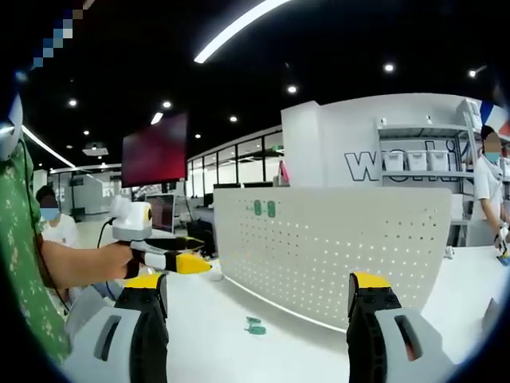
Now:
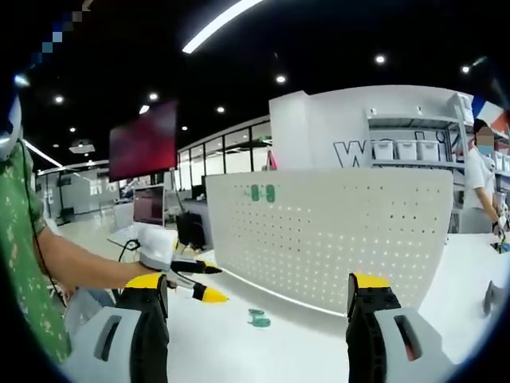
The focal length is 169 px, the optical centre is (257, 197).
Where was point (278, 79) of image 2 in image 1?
[289, 89]
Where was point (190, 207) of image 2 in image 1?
[201, 215]
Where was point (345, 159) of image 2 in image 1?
[356, 170]
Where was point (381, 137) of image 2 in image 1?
[391, 148]
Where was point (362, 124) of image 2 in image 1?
[373, 134]
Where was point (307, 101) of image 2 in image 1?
[318, 112]
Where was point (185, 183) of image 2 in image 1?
[197, 191]
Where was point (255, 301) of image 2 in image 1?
[255, 310]
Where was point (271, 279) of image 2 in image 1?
[271, 290]
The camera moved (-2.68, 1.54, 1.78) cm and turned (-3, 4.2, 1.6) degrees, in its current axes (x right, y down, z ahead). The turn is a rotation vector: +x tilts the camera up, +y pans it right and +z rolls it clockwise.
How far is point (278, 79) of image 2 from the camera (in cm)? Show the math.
Match in image 1: (289, 89)
Lens distortion: too large to triangulate
Depth ≈ 212.5 cm
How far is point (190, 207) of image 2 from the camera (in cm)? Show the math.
Match in image 1: (201, 215)
Lens distortion: small
With the camera's turn undone = (201, 215) rotated by (3, -4.2, -1.6) degrees = (188, 208)
Disparity in x = 188 - 190 = -2 px, too small to triangulate
Depth ≈ 278.3 cm
